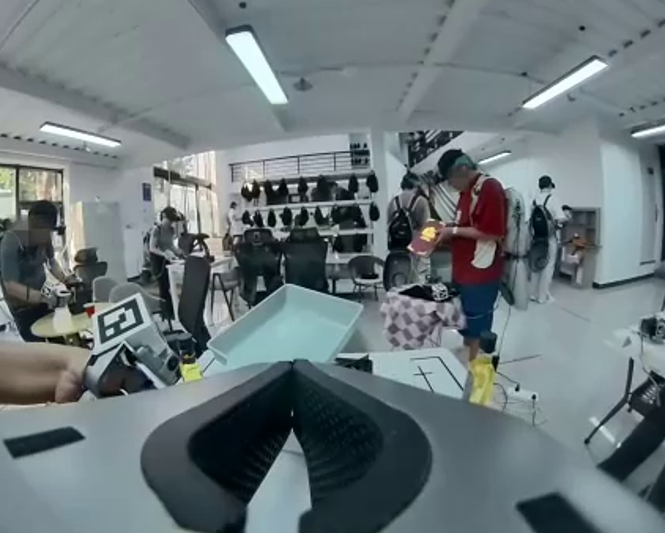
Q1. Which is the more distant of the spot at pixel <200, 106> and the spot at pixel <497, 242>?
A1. the spot at pixel <200, 106>

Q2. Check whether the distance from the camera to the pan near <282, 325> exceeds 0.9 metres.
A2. no

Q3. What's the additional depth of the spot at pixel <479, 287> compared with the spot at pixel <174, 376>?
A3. 1.26 metres

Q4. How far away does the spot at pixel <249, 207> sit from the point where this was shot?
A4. 3.31 metres

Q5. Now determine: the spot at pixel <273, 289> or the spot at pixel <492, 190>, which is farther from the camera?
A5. the spot at pixel <273, 289>

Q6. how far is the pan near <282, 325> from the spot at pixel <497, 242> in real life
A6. 1.54 metres

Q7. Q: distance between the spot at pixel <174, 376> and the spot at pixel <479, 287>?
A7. 1.71 metres

